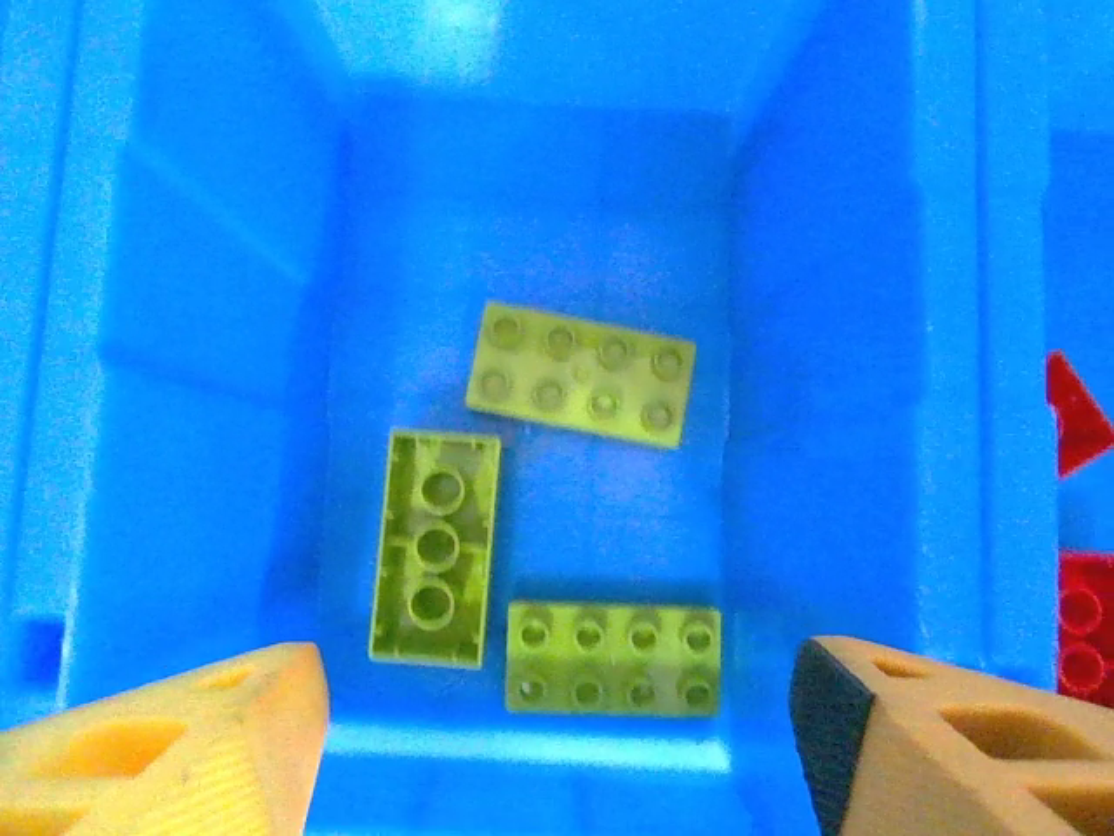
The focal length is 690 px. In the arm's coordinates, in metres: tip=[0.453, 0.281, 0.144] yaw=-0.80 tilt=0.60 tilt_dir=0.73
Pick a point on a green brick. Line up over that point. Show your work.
Green brick: at (578, 657)
Where the gripper would land: (547, 587)
Error right in the image ~ 0.009 m
Error up in the image ~ -0.020 m
Image right, in the arm's axes = (cos(yaw), sin(yaw)) = (cos(-0.80), sin(-0.80)) = (0.697, -0.717)
Image up, in the arm's axes = (-sin(yaw), cos(yaw)) = (0.717, 0.697)
Move = error right * image right + error up * image up = 0.009 * (0.697, -0.717) + (-0.020) * (0.717, 0.697) = (-0.008, -0.020) m
New position = tip + move = (0.453, 0.281) + (-0.008, -0.020) = (0.445, 0.261) m
Length of the move = sqrt((-0.008)**2 + (-0.020)**2) = 0.022 m
Already lined up (within 0.02 m)? 0.022 >= 0.02, so no
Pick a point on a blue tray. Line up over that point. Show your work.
Blue tray: at (275, 208)
Where the gripper would land: (547, 587)
Error right in the image ~ -0.071 m
Error up in the image ~ 0.101 m
Image right, in the arm's axes = (cos(yaw), sin(yaw)) = (cos(-0.80), sin(-0.80)) = (0.697, -0.717)
Image up, in the arm's axes = (-sin(yaw), cos(yaw)) = (0.717, 0.697)
Move = error right * image right + error up * image up = -0.071 * (0.697, -0.717) + 0.101 * (0.717, 0.697) = (0.023, 0.121) m
New position = tip + move = (0.453, 0.281) + (0.023, 0.121) = (0.476, 0.402) m
Length of the move = sqrt(0.023**2 + 0.121**2) = 0.123 m
Already lined up (within 0.02 m)? 0.123 >= 0.02, so no
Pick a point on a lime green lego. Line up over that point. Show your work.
Lime green lego: at (550, 370)
Where the gripper would land: (547, 587)
Error right in the image ~ 0.000 m
Error up in the image ~ 0.065 m
Image right, in the arm's axes = (cos(yaw), sin(yaw)) = (cos(-0.80), sin(-0.80)) = (0.697, -0.717)
Image up, in the arm's axes = (-sin(yaw), cos(yaw)) = (0.717, 0.697)
Move = error right * image right + error up * image up = 0.000 * (0.697, -0.717) + 0.065 * (0.717, 0.697) = (0.047, 0.045) m
New position = tip + move = (0.453, 0.281) + (0.047, 0.045) = (0.500, 0.326) m
Length of the move = sqrt(0.047**2 + 0.045**2) = 0.065 m
Already lined up (within 0.02 m)? 0.065 >= 0.02, so no
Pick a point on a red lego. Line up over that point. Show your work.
Red lego: at (1085, 427)
Where the gripper would land: (547, 587)
Error right in the image ~ 0.156 m
Error up in the image ~ 0.046 m
Image right, in the arm's axes = (cos(yaw), sin(yaw)) = (cos(-0.80), sin(-0.80)) = (0.697, -0.717)
Image up, in the arm's axes = (-sin(yaw), cos(yaw)) = (0.717, 0.697)
Move = error right * image right + error up * image up = 0.156 * (0.697, -0.717) + 0.046 * (0.717, 0.697) = (0.142, -0.080) m
New position = tip + move = (0.453, 0.281) + (0.142, -0.080) = (0.595, 0.201) m
Length of the move = sqrt(0.142**2 + (-0.080)**2) = 0.163 m
Already lined up (within 0.02 m)? 0.163 >= 0.02, so no
